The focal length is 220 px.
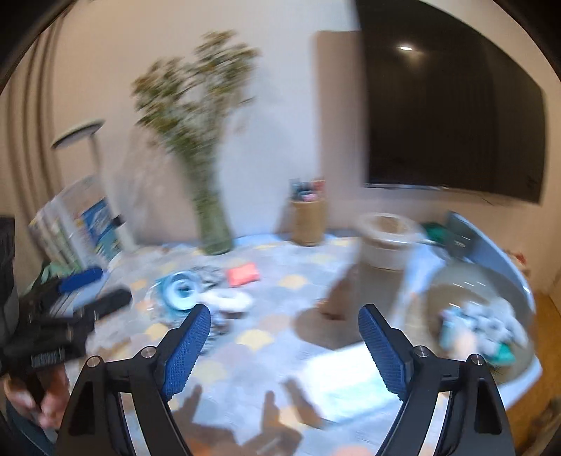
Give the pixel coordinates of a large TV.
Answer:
(455, 105)

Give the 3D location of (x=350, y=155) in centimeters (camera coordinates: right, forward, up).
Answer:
(17.1, 49.8, 23.6)

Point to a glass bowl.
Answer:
(455, 280)

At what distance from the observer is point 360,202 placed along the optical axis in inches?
22.33

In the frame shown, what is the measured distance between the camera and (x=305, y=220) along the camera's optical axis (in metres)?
0.500

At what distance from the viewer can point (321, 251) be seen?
1.657ft

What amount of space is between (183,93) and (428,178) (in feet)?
1.917

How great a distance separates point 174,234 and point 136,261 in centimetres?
15.2

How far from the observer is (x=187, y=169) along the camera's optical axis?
17.53 inches

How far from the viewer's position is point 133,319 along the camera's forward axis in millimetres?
359

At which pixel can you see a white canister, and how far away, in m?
(385, 246), 0.174 m

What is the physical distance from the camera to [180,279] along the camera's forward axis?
0.354 meters

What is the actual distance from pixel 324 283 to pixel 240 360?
0.712ft

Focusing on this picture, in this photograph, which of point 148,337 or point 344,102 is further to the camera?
point 344,102

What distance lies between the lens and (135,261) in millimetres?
518

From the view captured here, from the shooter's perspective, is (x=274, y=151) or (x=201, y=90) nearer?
(x=201, y=90)

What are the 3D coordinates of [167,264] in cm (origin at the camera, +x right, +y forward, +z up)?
(-30.8, 51.7, -4.3)

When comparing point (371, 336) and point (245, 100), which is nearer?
point (371, 336)

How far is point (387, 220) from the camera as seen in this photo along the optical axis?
203 millimetres

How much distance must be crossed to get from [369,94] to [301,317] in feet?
1.491

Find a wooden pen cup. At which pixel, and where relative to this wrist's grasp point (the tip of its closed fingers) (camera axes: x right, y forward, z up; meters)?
[309, 220], offset (0.059, 0.371, 0.101)
